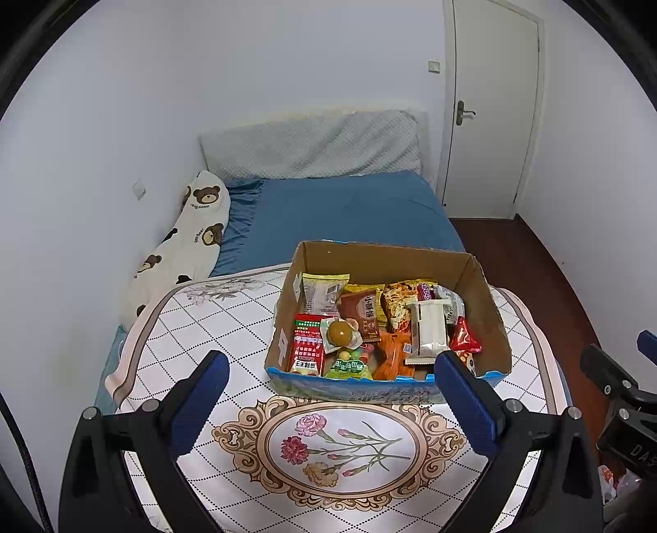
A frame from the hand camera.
**Question:** Estimate the true distance between the brown packet at pixel (x=363, y=312) and the white wrapped bar at pixel (x=429, y=334). I need it in mm.
**Answer:** 113 mm.

**Question:** What depth would a depth sensor at the camera report for the brown packet at pixel (x=363, y=312)? I need it in mm.
**Answer:** 406 mm.

**Question:** Tell me the distance between the camera and the grey pillow at pixel (x=311, y=144). I need it in mm.
**Answer:** 1455 mm.

**Question:** Let me know the depth of the white floral cloth at pixel (x=230, y=328). I need it in mm.
**Answer:** 425 mm.

**Question:** how far is the blue sheet at pixel (x=345, y=209) from the red packet at pixel (x=305, y=348) in real life
I need it in mm.
**Answer:** 1025 mm.

**Question:** Need to know if the orange packet at pixel (x=389, y=354) is further from the camera than the spot at pixel (x=196, y=165). Reply YES or NO.
**Answer:** NO.

